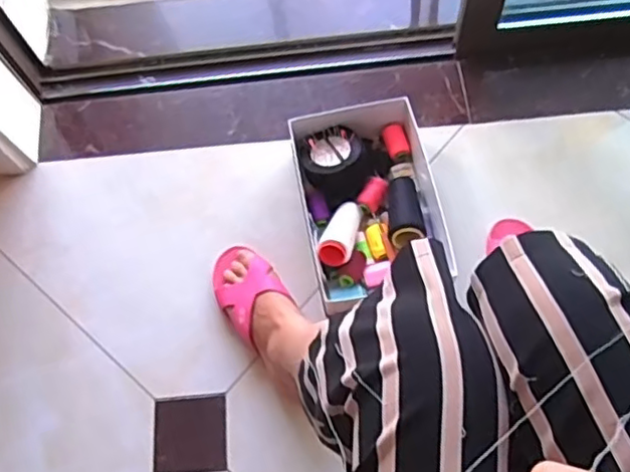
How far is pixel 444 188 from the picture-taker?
1.015m

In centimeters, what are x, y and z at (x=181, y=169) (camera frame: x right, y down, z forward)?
(-21.3, -10.7, 102.7)

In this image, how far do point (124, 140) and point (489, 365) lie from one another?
2.694 feet

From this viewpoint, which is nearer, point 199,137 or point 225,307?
point 225,307

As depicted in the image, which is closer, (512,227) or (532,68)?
(512,227)

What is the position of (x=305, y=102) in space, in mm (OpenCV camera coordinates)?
(-15, -219, 1052)

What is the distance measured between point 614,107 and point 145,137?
0.769 metres

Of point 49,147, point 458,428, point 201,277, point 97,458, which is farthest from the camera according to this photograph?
point 49,147

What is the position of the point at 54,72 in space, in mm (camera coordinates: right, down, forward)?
(-452, -284, 1124)

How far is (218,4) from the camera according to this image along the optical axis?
3.825ft

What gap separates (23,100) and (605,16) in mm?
976

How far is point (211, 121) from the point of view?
1.056 m

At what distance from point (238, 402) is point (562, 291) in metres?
0.589

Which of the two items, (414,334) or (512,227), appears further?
(512,227)

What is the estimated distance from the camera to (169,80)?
110.6 cm

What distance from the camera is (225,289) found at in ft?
2.983

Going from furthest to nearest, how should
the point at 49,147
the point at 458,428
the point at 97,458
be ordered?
1. the point at 49,147
2. the point at 97,458
3. the point at 458,428

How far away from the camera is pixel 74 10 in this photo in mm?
1153

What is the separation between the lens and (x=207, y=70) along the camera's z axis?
1.106 metres

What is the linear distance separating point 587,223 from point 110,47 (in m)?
0.849

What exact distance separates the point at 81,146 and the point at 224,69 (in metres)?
0.270

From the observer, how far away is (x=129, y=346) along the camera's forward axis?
92.5 centimetres

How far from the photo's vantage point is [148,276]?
3.167 ft
